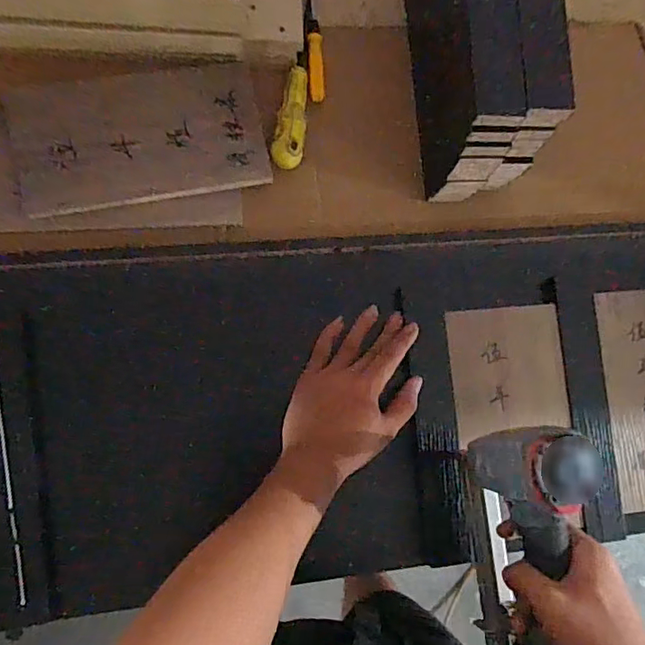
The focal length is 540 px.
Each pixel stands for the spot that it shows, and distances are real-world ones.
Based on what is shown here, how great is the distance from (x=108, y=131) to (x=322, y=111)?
232mm

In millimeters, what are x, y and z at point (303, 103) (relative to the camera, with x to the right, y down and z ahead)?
(-19, -234, 627)

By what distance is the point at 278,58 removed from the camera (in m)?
0.623

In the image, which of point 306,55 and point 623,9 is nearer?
point 306,55

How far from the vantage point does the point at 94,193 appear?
1.943 ft

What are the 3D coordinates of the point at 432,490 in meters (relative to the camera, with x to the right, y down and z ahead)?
(0.120, 0.184, 0.561)

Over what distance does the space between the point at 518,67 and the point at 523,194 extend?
0.182 meters

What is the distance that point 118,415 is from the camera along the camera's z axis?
1.858ft

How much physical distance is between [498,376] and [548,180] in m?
0.251

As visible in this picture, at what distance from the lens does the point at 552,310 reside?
60.8 cm

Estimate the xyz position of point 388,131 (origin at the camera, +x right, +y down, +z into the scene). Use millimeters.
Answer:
(80, -220, 667)

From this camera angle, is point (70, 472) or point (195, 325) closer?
point (70, 472)

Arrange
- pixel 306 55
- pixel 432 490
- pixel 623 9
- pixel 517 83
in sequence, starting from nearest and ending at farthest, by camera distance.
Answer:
pixel 517 83, pixel 432 490, pixel 306 55, pixel 623 9

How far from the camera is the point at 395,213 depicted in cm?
66.5

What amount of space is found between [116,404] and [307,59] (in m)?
0.437

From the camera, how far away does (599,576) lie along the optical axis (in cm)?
37.8

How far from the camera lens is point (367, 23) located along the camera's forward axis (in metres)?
0.693

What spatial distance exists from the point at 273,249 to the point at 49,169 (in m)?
0.239

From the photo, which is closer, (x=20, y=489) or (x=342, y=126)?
(x=20, y=489)

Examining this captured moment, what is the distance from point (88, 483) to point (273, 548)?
254 mm

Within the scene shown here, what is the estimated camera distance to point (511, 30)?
0.517m

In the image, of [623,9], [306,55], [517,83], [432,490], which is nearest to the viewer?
[517,83]

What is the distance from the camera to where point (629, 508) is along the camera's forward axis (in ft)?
1.862
